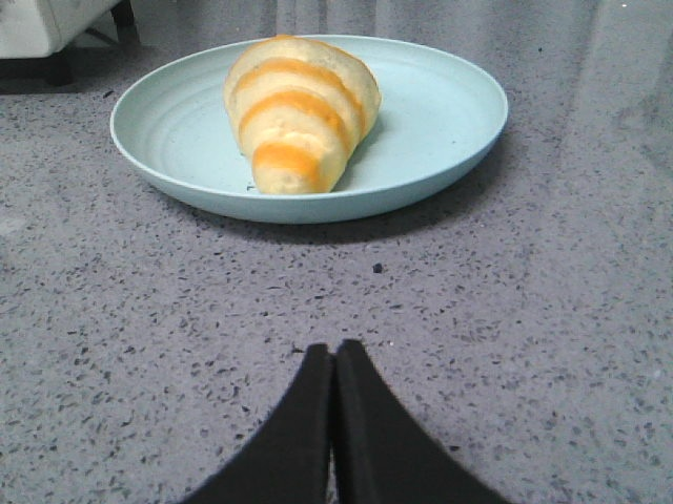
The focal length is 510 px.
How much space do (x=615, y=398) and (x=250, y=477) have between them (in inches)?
5.10

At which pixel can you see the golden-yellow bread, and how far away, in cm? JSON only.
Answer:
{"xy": [301, 110], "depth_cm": 23.2}

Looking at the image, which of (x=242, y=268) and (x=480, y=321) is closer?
(x=480, y=321)

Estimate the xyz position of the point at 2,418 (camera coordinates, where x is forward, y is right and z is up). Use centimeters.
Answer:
(15.4, -10.0, -5.3)

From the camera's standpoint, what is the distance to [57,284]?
200 mm

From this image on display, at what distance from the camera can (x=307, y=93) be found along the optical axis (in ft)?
0.784

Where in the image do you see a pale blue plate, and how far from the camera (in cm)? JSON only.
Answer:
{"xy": [442, 116], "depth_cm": 29.8}

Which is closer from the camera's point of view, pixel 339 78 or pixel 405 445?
pixel 405 445

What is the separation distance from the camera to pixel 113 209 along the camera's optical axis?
0.787 ft

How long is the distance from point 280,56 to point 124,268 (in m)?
0.128

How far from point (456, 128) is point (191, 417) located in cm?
20.6

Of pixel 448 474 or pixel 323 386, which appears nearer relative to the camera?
pixel 448 474

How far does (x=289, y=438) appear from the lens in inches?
2.99

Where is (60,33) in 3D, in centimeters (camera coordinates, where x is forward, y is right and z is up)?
(33.2, -17.9, 13.3)

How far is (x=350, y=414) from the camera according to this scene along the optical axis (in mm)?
84

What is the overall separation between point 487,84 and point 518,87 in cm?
7.1

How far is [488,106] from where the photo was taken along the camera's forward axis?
27.5 cm

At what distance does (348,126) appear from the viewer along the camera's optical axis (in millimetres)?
246

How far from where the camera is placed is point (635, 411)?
0.151 metres
